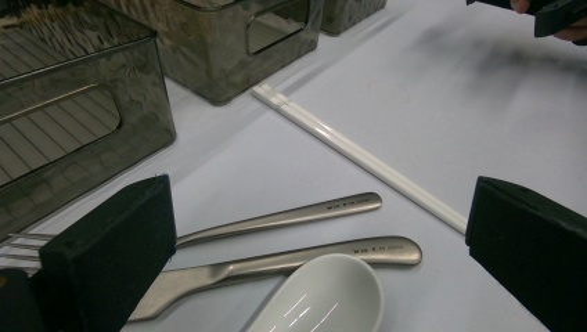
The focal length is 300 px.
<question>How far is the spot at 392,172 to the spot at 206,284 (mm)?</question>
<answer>141 millimetres</answer>
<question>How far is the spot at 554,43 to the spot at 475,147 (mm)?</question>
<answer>289 millimetres</answer>
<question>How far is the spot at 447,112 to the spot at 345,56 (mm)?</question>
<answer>121 millimetres</answer>
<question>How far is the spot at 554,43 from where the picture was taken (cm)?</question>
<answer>39.4 centimetres</answer>
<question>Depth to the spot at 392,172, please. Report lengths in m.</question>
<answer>0.213 metres</answer>
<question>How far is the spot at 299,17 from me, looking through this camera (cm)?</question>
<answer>29.6 centimetres</answer>
